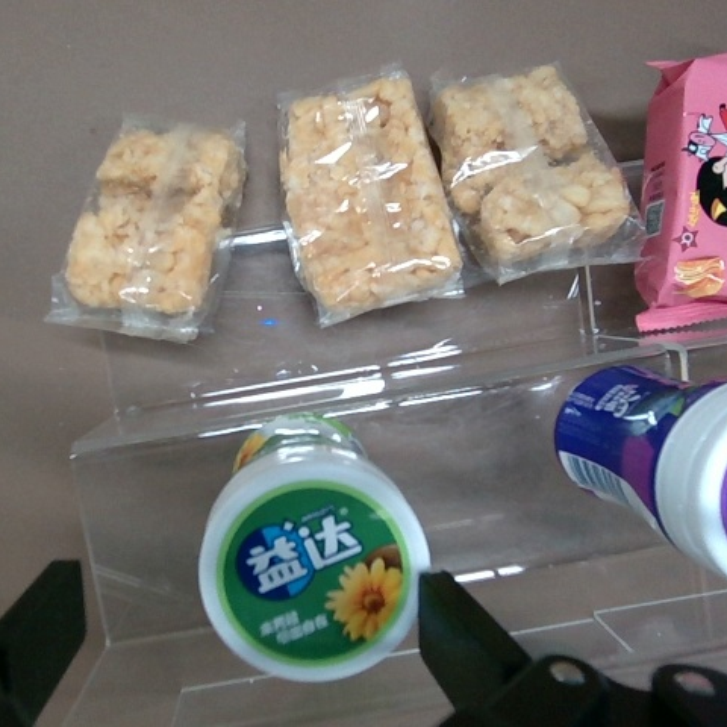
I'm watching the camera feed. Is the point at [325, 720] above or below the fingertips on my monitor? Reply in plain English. In the 2D image, the point at [325, 720] is below the fingertips.
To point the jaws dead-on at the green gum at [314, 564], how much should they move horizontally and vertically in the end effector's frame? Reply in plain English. Translate 0.6 inches to the right and 0.3 inches up.
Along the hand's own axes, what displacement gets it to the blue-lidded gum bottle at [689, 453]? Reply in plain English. The move is 4.2 inches to the right, 1.3 inches up and 0.2 inches back.
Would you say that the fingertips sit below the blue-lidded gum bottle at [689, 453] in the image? Yes.
